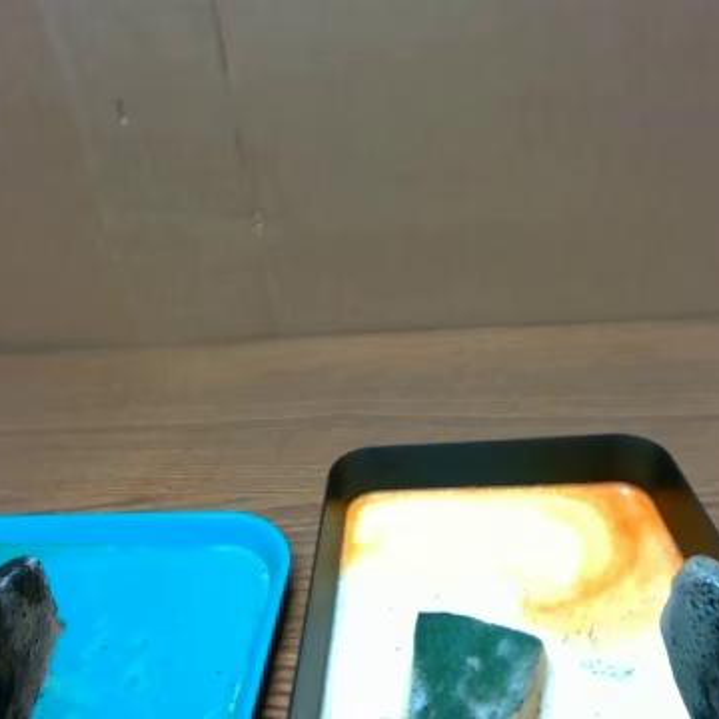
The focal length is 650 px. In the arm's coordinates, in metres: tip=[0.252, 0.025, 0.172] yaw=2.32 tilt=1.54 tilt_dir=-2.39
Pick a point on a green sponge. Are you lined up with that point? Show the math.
Green sponge: at (476, 660)
Going straight down, the gripper lands: below the image
Error right in the image ≈ 0.031 m
Error up in the image ≈ 0.107 m
Image right, in the arm's axes = (cos(yaw), sin(yaw)) = (cos(2.32), sin(2.32)) = (-0.681, 0.732)
Image up, in the arm's axes = (-sin(yaw), cos(yaw)) = (-0.732, -0.681)
Move = error right × image right + error up × image up = 0.031 × (-0.681, 0.732) + 0.107 × (-0.732, -0.681) = (-0.099, -0.050) m
Target = tip + move = (0.252, 0.025) + (-0.099, -0.050) = (0.153, -0.025) m
Distance to move = √((-0.099)² + (-0.050)²) = 0.111 m
Lined up (within 0.02 m)? 0.111 ≥ 0.02, so no
